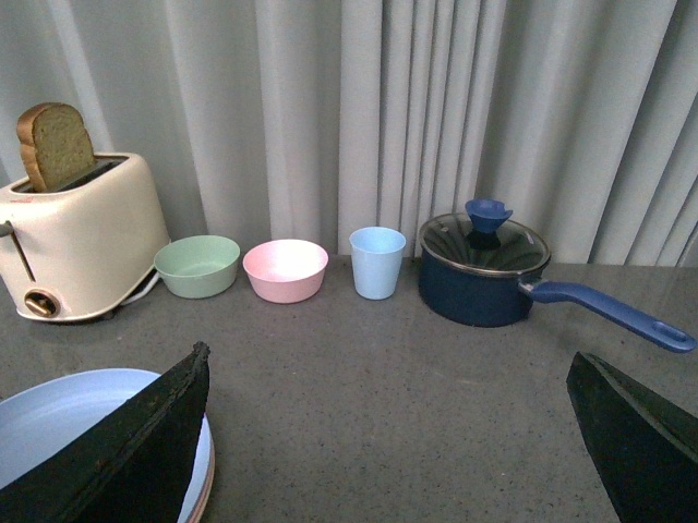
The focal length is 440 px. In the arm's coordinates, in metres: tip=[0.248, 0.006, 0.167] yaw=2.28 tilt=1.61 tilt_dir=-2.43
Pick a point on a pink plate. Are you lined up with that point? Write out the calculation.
Pink plate: pixel (207, 471)
Where the gripper would land if lowered vertically: below the image
Error right in the image: about -0.120 m
Error up in the image: about 0.138 m
Image right, in the arm's axes = (cos(yaw), sin(yaw)) = (cos(2.28), sin(2.28)) = (-0.651, 0.759)
Image up, in the arm's axes = (-sin(yaw), cos(yaw)) = (-0.759, -0.651)
Move = error right * image right + error up * image up = -0.120 * (-0.651, 0.759) + 0.138 * (-0.759, -0.651) = (-0.027, -0.181) m
New position = tip + move = (0.248, 0.006) + (-0.027, -0.181) = (0.221, -0.175) m
Length of the move = sqrt((-0.027)^2 + (-0.181)^2) = 0.183 m
Lined up (within 0.02 m)? 0.183 >= 0.02, so no
